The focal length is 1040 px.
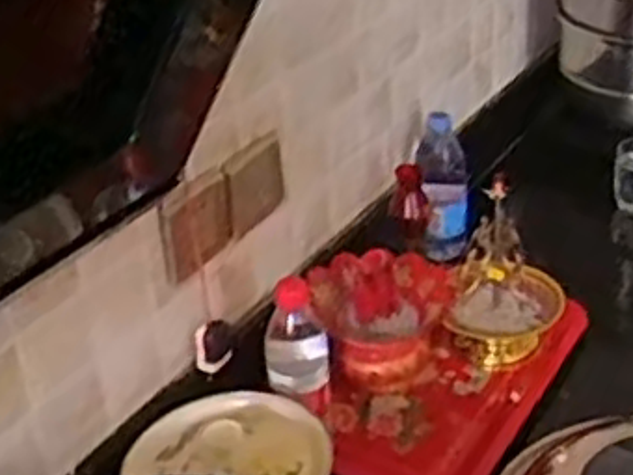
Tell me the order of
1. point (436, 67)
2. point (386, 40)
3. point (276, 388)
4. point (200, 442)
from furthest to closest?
point (436, 67), point (386, 40), point (276, 388), point (200, 442)

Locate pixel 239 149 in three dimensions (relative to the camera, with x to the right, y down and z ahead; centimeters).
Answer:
(-7.7, -8.8, 105.9)

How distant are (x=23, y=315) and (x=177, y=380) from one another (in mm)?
225

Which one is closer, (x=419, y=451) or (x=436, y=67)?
(x=419, y=451)

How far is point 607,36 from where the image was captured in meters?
1.541

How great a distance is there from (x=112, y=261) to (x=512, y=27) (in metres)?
0.941

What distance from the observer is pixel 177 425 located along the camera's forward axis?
1023mm

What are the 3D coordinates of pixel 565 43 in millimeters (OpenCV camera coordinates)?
(394, -308, 1618)

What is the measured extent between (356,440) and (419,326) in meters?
0.155

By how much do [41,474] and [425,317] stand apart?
1.506ft

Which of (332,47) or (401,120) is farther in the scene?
(401,120)

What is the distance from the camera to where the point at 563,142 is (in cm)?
167.9

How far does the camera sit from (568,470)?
1.040m

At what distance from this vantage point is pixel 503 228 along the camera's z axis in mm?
1190

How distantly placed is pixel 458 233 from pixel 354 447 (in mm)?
401

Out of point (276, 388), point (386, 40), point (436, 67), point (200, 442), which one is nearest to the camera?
point (200, 442)

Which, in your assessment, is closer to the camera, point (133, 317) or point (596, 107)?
point (133, 317)

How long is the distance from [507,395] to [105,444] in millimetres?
472

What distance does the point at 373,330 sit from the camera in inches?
46.68

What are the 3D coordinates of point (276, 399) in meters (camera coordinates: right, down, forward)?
(-0.038, 0.157, 1.029)

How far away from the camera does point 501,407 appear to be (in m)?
1.203

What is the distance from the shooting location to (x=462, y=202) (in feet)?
4.573

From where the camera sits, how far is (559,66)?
5.358ft
